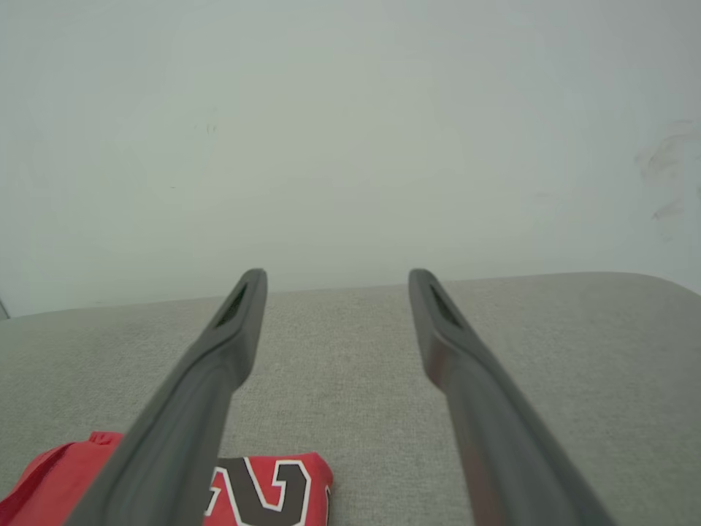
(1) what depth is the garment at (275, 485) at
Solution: about 21.3 centimetres
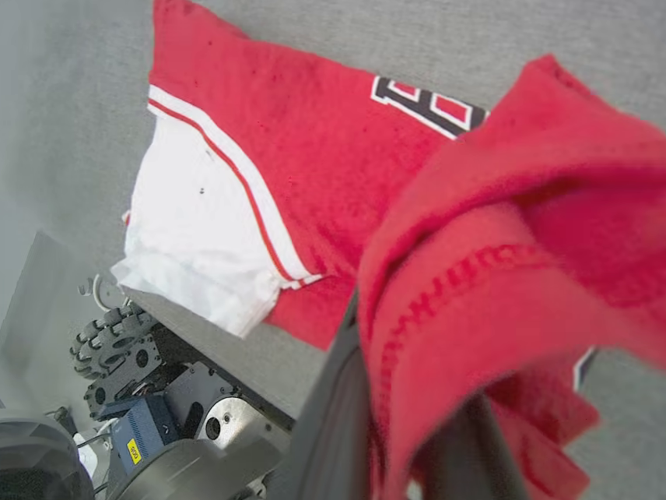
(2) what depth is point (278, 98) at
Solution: about 20.9 centimetres
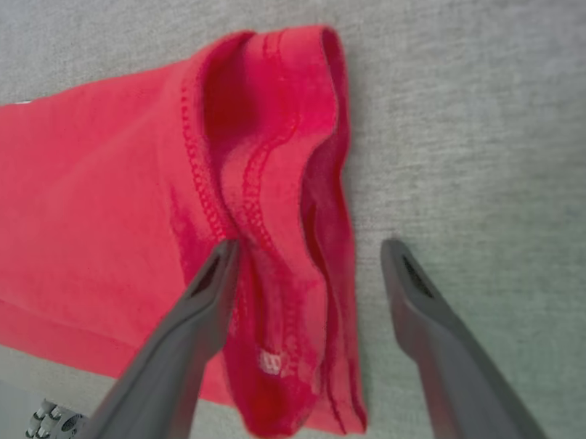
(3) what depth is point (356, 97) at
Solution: about 10.7 centimetres
